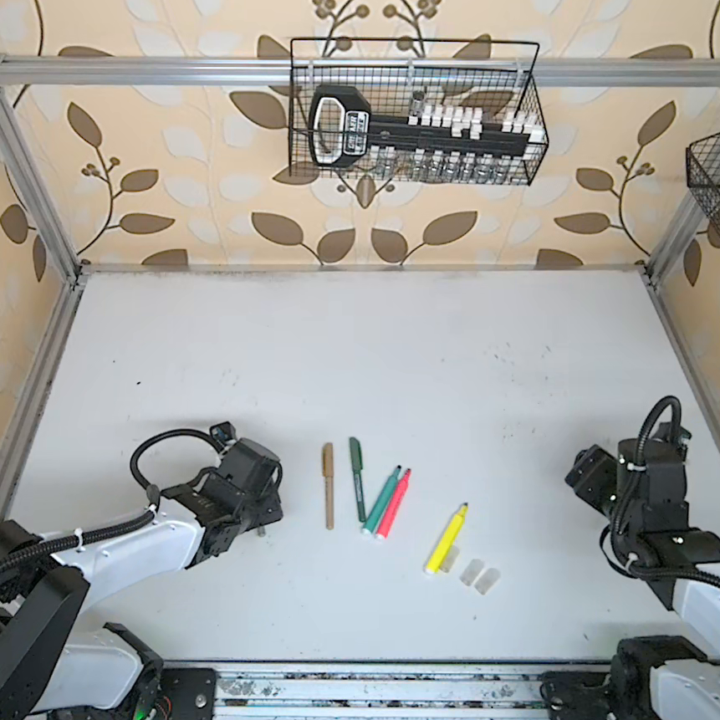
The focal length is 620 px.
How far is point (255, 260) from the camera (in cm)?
124.7
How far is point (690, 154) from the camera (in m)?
0.860
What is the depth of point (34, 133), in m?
1.042
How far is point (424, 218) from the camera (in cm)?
117.8
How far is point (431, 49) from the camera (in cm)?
92.3
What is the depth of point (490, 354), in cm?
109.5
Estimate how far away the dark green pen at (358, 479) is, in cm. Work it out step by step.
Real size ≈ 12.8 cm
Endpoints: (354, 438), (362, 520)
Apparent size = sqrt((362 - 354)^2 + (520 - 438)^2) = 82 px
Depth = focal length * real size / apparent size = 620 * 12.8 / 82 = 96.8 cm
